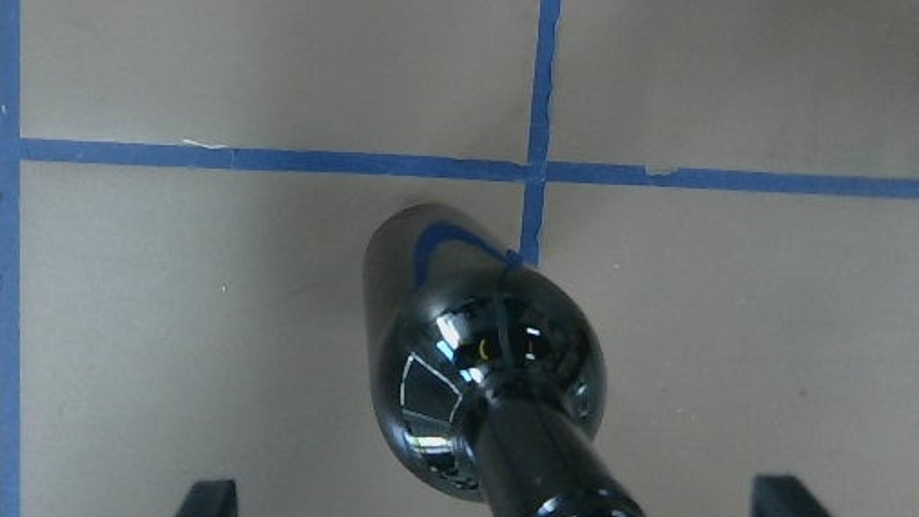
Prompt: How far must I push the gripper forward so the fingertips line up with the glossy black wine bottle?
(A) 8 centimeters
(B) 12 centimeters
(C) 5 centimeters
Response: A

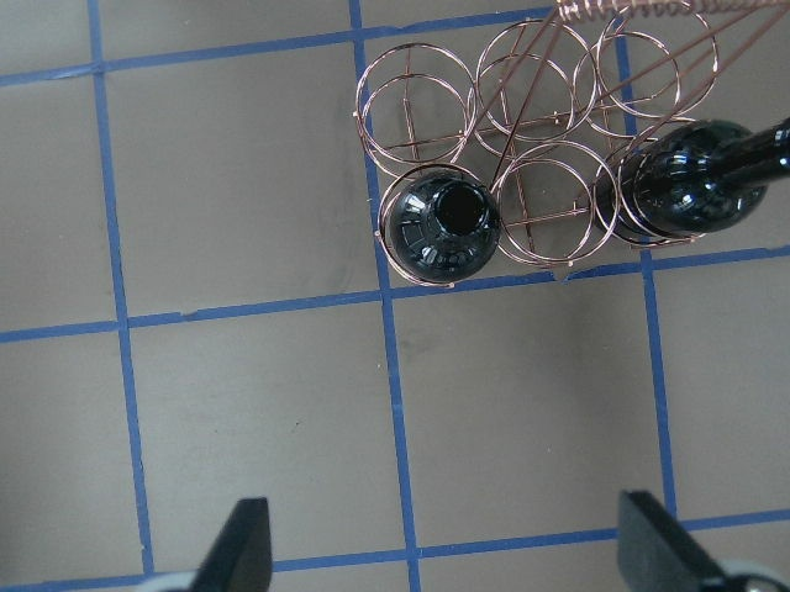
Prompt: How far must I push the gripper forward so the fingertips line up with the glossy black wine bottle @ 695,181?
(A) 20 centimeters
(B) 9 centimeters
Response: A

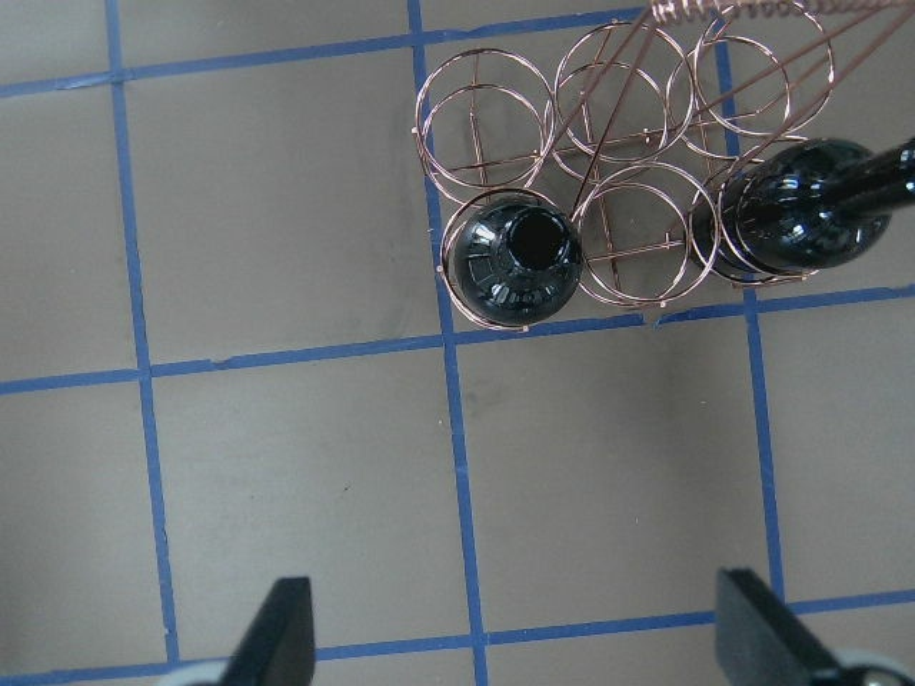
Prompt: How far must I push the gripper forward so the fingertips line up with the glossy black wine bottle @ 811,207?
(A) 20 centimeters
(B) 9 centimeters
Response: A

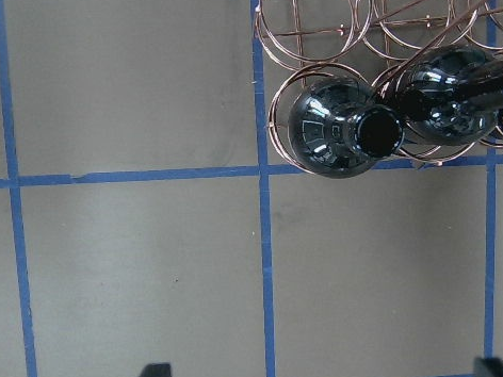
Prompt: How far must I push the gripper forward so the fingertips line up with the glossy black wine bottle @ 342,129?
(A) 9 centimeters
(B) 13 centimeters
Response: B

